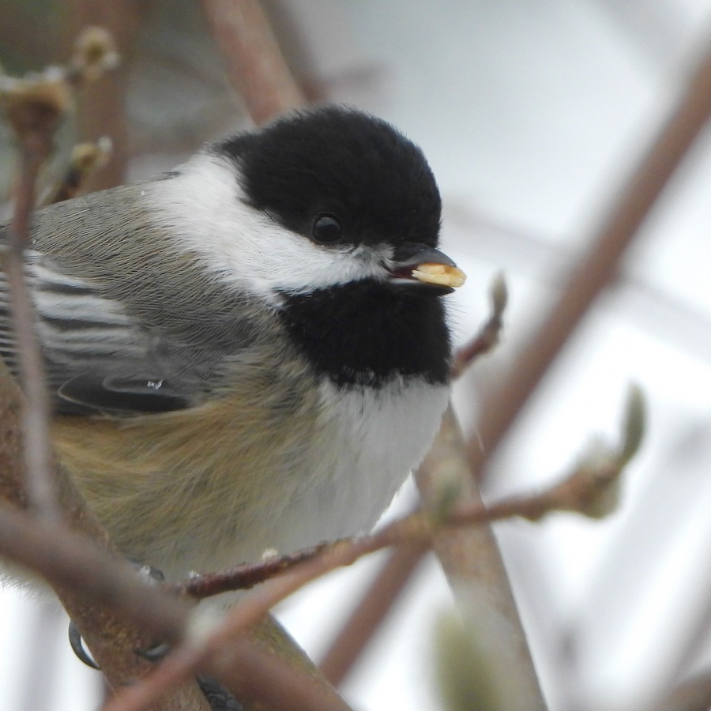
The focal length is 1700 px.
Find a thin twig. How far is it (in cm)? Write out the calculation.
Position in the image: (23, 311)
Edges: (23, 91), (38, 512)
Size in pixels = √((38 - 23)² + (512 - 91)²) = 421 px
Real size ≈ 4.4 cm
Distance = focal length · real size / size in pixels = 1700 · 4.4 / 421 = 17.8 cm
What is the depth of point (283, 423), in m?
0.26
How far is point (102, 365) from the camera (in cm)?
26.3
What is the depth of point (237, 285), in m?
0.27
